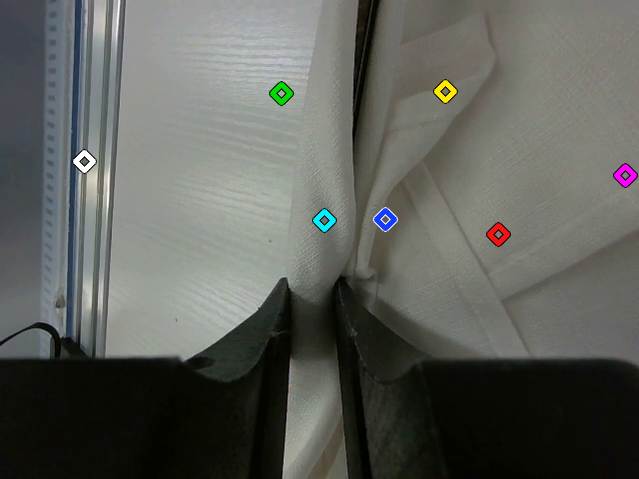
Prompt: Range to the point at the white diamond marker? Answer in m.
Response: about 0.301 m

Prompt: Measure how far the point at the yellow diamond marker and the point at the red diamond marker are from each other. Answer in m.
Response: about 0.047 m

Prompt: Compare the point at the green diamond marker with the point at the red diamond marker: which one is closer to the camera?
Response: the point at the red diamond marker

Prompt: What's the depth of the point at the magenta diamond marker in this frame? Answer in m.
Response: about 0.098 m

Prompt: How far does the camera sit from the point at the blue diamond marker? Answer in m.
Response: about 0.142 m

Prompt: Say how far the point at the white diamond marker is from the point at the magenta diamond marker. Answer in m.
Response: about 0.333 m

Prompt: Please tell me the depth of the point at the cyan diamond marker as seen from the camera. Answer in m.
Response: about 0.127 m

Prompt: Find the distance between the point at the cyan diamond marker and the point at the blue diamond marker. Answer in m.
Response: about 0.027 m

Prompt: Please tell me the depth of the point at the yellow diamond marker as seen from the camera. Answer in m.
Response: about 0.120 m

